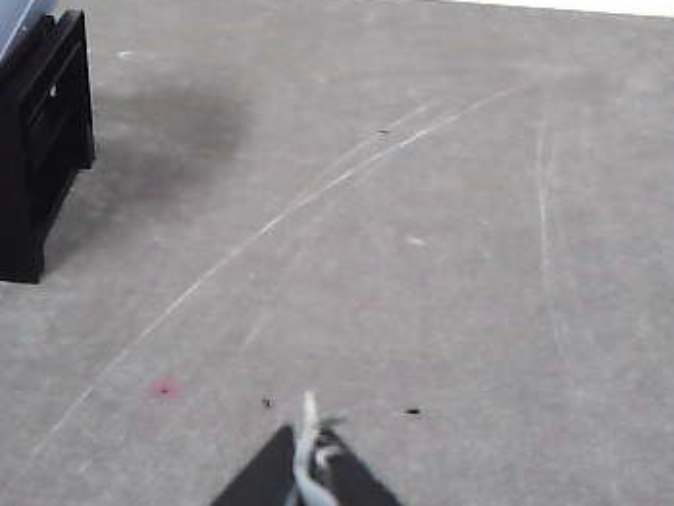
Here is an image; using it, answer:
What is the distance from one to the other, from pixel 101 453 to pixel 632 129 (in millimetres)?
407

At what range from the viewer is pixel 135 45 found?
23.54 inches

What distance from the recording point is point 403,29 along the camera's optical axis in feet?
2.251

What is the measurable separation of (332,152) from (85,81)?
138 mm

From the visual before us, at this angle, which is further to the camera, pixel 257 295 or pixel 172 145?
pixel 172 145

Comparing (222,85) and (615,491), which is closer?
(615,491)

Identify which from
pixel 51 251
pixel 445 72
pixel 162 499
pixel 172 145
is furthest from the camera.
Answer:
pixel 445 72

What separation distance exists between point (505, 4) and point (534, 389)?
510mm

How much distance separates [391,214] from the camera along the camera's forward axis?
43.6 cm

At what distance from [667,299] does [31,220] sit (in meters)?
0.277

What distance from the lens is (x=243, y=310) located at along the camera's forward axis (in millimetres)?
355

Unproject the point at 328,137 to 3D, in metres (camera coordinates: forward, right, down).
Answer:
(0.505, -0.005, -0.067)

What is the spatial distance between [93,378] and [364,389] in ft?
0.326

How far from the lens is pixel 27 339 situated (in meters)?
0.324

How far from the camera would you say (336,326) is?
0.353 m

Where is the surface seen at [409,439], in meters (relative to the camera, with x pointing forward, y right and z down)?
(0.301, 0.025, 0.065)

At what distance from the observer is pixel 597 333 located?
0.367 m

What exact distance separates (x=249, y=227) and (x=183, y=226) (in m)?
0.031

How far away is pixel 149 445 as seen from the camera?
0.286 meters

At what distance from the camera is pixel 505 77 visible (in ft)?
2.024

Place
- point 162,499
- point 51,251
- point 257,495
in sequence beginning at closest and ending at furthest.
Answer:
1. point 257,495
2. point 162,499
3. point 51,251

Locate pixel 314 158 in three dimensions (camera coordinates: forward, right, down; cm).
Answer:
(48.1, -1.2, -5.2)

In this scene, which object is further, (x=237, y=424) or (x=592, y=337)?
(x=592, y=337)
